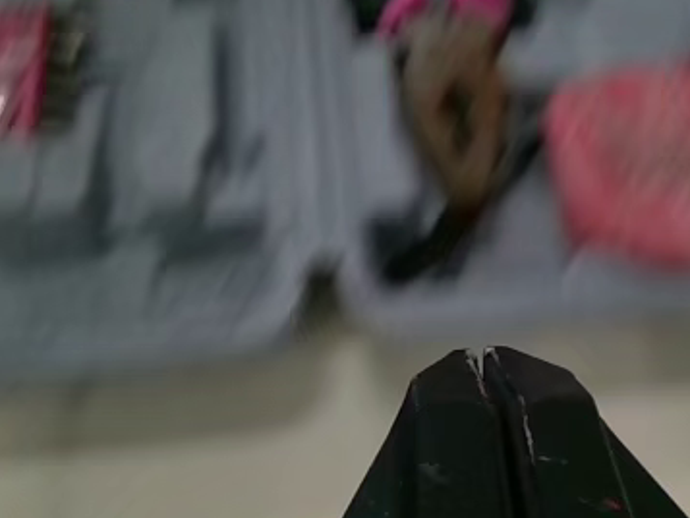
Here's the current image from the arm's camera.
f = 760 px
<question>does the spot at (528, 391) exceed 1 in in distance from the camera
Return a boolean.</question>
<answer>true</answer>
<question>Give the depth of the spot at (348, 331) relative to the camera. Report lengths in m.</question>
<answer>Looks like 0.181 m.</answer>
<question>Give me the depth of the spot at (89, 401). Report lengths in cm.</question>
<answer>Maybe 17.9 cm.</answer>
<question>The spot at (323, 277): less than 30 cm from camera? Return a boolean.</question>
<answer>true</answer>
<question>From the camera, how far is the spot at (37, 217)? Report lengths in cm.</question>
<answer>About 19.1 cm.</answer>
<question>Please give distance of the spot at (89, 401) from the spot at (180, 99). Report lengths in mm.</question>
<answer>It comes to 80 mm.</answer>
